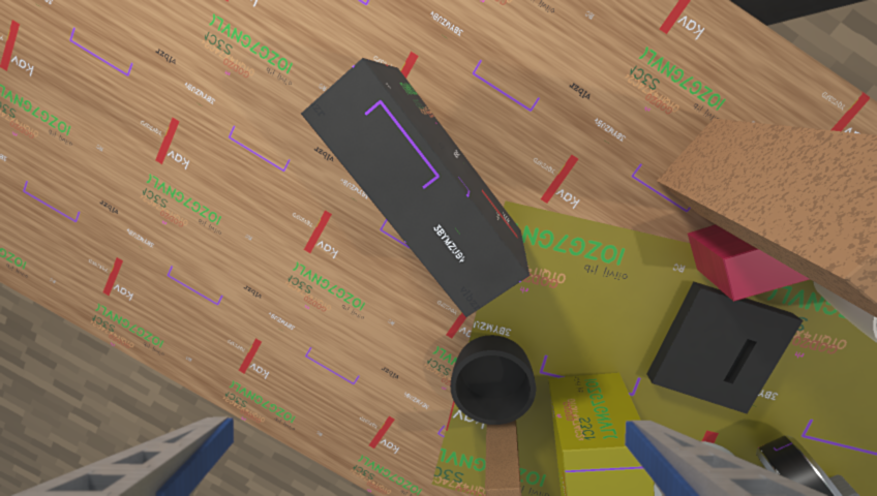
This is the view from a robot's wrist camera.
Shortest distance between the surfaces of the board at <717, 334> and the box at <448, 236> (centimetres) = 15.7
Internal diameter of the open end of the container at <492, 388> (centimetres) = 6.7
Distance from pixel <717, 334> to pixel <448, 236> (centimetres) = 27.0
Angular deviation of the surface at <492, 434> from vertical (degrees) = 0
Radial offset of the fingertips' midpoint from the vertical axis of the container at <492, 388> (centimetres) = 18.0
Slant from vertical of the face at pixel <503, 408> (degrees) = 4
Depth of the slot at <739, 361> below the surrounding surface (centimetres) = 1.0
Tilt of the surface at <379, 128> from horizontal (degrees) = 0
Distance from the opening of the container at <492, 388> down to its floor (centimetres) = 3.1
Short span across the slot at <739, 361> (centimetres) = 0.9
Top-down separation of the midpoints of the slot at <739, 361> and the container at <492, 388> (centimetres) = 21.6
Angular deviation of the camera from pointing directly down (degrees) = 18
